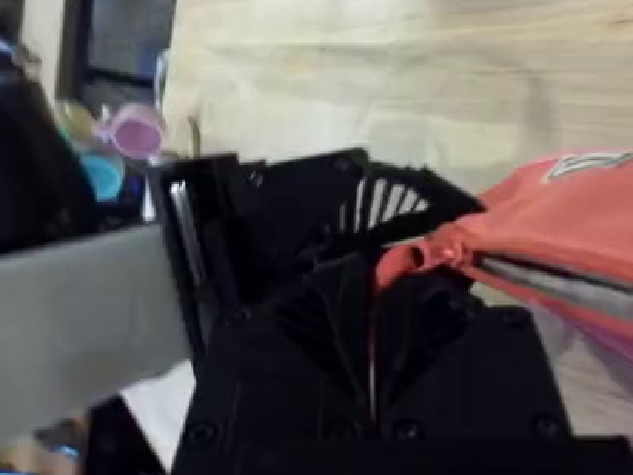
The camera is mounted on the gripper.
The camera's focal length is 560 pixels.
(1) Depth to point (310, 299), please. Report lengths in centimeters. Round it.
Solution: The camera is 16 centimeters from point (310, 299).
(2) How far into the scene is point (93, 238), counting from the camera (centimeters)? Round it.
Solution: It's 21 centimeters away.
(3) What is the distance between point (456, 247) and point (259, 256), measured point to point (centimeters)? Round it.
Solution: About 8 centimeters apart.
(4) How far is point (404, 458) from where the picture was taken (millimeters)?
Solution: It's about 100 millimeters away.
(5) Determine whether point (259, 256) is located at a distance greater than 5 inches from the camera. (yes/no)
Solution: Yes.
